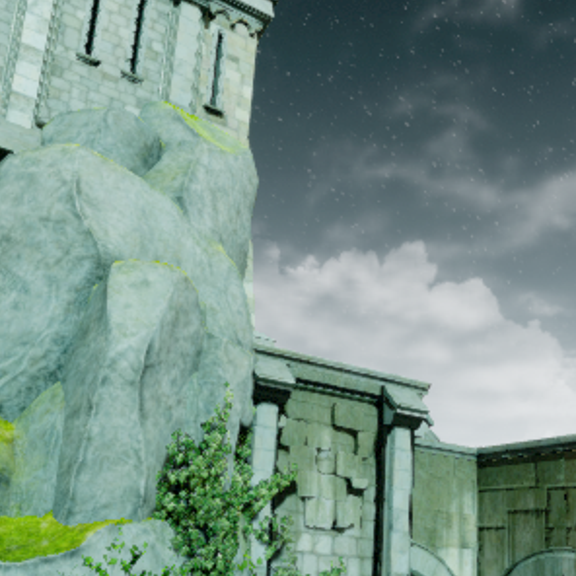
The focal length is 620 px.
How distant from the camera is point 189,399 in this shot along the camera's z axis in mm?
10045

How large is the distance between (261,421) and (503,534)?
6.81 m

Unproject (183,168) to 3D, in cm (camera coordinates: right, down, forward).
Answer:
(-208, -222, 1305)

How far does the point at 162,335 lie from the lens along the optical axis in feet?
31.3

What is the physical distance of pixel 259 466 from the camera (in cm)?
1202

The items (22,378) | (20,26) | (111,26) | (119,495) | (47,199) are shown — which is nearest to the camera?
(119,495)

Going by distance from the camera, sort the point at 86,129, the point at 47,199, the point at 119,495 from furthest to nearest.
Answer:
the point at 86,129
the point at 47,199
the point at 119,495

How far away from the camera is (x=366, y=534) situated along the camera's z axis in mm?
13093

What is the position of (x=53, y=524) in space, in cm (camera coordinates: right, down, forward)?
(-337, 340, 838)

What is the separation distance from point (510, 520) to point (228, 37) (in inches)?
531

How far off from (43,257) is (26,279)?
0.46 meters

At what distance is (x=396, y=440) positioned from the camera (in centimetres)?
1383

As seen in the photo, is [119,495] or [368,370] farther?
[368,370]

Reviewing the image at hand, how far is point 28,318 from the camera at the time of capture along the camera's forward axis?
33.5ft

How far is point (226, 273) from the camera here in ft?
40.6

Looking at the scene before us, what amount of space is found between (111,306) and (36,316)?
167 cm

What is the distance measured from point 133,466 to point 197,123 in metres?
8.38

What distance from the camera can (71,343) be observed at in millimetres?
10141

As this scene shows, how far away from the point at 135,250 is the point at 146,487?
14.1 ft

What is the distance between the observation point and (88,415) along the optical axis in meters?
8.82

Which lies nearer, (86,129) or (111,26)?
(86,129)

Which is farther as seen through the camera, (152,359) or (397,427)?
(397,427)

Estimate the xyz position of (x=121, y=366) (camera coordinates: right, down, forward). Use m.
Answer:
(-2.44, 1.20, 9.00)
